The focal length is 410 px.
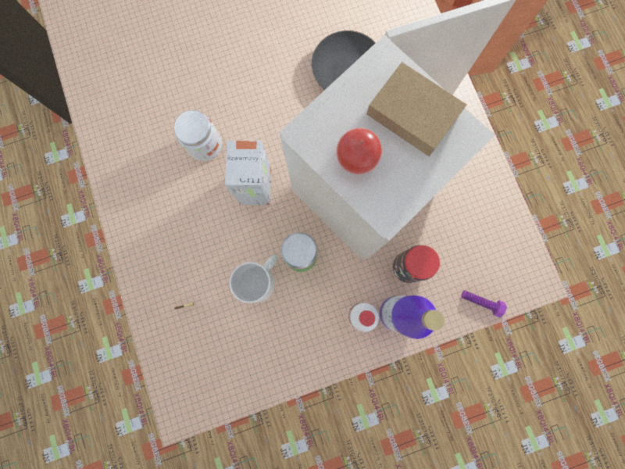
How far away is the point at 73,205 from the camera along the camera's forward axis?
5.844 feet

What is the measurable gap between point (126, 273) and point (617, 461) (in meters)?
1.904

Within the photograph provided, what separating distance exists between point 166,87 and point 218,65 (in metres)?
0.138

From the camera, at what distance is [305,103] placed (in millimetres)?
994

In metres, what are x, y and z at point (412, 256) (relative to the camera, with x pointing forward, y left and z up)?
(0.796, -0.192, -0.043)

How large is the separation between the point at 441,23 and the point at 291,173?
0.361 meters

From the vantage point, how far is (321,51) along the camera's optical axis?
0.987 metres

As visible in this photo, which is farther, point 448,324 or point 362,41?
point 362,41

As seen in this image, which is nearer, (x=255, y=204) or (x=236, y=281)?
(x=236, y=281)

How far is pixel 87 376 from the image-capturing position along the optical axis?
5.478ft

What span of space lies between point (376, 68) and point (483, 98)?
139.3cm

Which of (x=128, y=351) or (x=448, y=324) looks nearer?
(x=448, y=324)

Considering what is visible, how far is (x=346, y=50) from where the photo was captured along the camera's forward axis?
100.4cm

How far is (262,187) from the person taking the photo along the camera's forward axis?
2.683 ft

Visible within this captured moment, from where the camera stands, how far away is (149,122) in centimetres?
99.1

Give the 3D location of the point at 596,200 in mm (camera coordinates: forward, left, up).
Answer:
(1759, -1209, 145)

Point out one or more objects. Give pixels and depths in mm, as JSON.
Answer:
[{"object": "bottle", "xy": [362, 316], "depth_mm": 770}, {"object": "can", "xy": [299, 252], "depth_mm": 828}, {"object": "box", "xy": [248, 172], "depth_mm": 794}, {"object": "jar", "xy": [198, 135], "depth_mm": 871}]

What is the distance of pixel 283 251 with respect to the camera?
828mm
